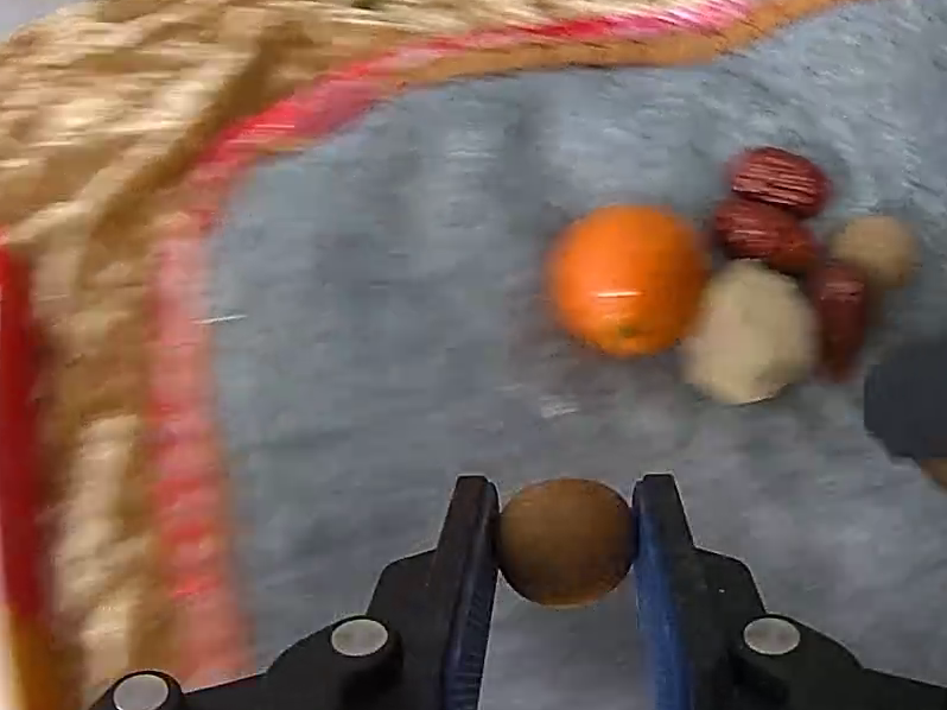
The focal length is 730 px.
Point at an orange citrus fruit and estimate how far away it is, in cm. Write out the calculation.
Position in the image: (627, 279)
Opposite edges: (545, 281), (707, 281)
Span in pixels = 707 - 545 = 162 px
Real span ≈ 3.8 cm
Depth = focal length · real span / span in pixels = 730 · 3.8 / 162 = 17.1 cm
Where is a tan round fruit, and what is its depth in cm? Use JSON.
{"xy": [874, 251], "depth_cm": 17.5}
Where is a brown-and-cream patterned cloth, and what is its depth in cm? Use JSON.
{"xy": [42, 147], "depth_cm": 20.7}
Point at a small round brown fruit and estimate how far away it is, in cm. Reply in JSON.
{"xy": [565, 539], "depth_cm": 11.2}
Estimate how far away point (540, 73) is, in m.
0.211
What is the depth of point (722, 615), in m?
0.085
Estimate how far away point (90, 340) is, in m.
0.174
